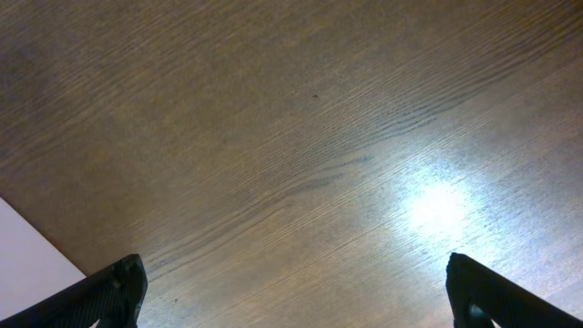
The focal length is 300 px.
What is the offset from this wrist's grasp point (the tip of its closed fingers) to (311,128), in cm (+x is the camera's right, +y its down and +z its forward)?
(2.2, -6.9, 19.6)

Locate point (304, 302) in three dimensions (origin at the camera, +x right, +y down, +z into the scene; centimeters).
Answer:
(1.8, 16.1, 33.9)

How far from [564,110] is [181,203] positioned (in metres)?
0.411

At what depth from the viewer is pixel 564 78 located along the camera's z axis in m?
0.300

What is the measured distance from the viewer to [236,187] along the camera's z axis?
299 mm

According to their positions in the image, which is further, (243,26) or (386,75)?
(386,75)

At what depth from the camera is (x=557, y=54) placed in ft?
0.964

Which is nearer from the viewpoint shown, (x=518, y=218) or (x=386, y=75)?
(x=386, y=75)

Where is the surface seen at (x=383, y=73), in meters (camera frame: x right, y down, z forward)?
(0.091, -0.086, 0.284)

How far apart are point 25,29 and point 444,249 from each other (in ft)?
1.523

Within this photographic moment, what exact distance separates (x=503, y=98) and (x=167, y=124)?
33.7 cm

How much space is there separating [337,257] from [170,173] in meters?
0.199

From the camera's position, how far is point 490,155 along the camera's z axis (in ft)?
1.031

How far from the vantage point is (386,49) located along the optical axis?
27.9cm

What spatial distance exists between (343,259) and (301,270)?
0.162 ft

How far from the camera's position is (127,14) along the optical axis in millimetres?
254

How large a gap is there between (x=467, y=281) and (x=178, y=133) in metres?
0.260

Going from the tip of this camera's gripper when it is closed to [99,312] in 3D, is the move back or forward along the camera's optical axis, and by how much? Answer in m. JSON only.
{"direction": "back", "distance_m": 0.021}

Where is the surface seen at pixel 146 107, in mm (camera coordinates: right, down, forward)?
(-133, -52, 274)

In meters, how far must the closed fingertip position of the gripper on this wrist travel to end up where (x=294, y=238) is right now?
0.228

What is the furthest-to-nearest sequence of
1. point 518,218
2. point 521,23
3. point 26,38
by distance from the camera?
point 518,218, point 521,23, point 26,38

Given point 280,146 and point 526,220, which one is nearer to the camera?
point 280,146

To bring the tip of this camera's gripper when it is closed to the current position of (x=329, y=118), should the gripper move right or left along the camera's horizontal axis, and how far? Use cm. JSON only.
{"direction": "right", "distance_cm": 4.0}

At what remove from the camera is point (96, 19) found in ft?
0.831

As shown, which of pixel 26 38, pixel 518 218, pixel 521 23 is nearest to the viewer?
pixel 26 38

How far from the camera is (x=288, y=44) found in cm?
27.1

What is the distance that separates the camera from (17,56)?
0.836ft
